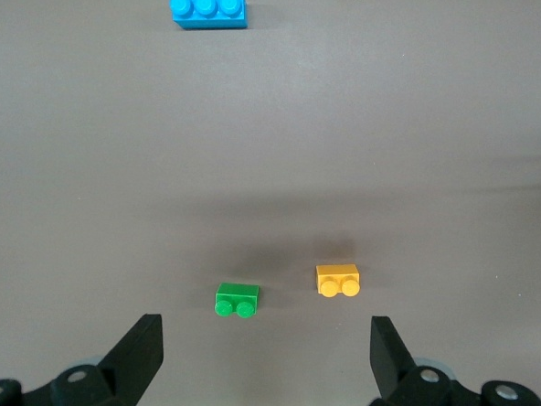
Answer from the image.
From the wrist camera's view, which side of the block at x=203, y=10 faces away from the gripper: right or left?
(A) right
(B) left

(B)

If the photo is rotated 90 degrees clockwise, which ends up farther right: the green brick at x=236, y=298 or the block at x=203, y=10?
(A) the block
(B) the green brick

(A)

